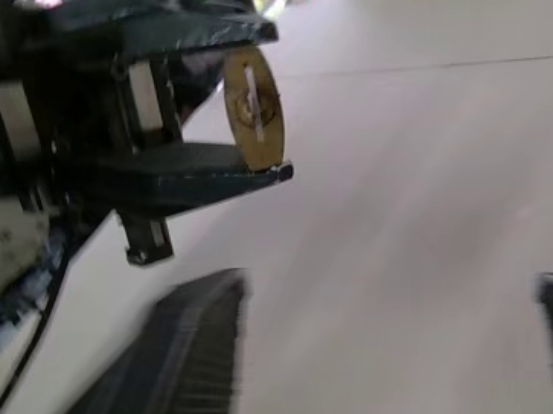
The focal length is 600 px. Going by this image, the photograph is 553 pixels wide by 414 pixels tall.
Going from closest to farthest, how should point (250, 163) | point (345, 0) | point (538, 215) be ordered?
point (250, 163) → point (538, 215) → point (345, 0)

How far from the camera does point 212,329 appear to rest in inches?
3.16

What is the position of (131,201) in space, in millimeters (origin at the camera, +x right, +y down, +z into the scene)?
(-38, -1, 166)

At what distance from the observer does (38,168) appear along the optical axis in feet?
0.57

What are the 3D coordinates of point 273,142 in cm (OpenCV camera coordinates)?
(0.0, -1.6, 15.5)

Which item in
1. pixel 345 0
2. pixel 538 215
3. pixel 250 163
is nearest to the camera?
pixel 250 163

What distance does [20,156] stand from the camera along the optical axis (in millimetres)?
170

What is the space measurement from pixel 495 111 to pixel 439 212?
7.2 centimetres

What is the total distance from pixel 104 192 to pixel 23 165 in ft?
0.07

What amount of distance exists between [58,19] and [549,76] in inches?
9.62

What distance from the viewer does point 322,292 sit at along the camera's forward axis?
1.022ft

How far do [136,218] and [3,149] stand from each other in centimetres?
3.8

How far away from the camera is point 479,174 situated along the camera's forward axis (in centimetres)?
29.1

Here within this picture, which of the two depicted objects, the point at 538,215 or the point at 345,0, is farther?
the point at 345,0

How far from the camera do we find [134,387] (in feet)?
0.22

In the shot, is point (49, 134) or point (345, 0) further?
point (345, 0)

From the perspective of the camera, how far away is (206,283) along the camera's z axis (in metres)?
0.09

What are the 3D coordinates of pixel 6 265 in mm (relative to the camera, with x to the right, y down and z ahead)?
(-105, 24, 247)

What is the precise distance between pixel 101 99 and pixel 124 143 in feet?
0.04

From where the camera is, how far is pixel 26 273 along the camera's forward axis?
25.7 cm

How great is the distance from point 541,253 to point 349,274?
0.345ft

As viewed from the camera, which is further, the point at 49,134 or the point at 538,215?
the point at 538,215

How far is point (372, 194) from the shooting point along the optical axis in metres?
0.35
